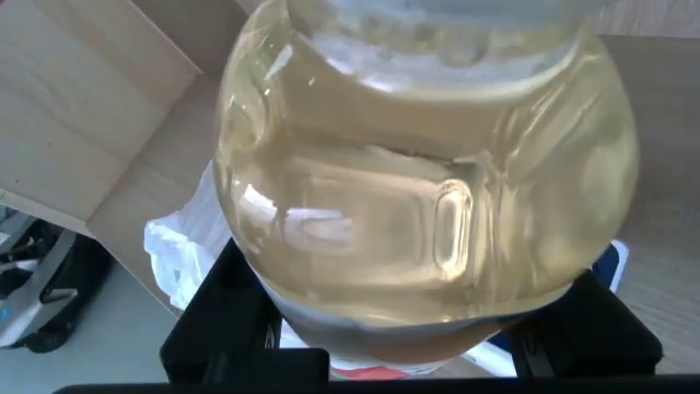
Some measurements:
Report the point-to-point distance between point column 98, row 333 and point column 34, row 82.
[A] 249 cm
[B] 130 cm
B
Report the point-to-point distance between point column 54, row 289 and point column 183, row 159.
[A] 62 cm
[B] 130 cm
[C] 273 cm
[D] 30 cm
B
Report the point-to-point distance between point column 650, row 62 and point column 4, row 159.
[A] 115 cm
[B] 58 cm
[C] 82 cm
C
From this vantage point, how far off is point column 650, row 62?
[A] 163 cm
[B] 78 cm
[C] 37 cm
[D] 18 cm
C
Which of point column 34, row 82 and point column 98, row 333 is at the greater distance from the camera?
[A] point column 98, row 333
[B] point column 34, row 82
A
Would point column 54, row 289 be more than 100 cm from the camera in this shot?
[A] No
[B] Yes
B
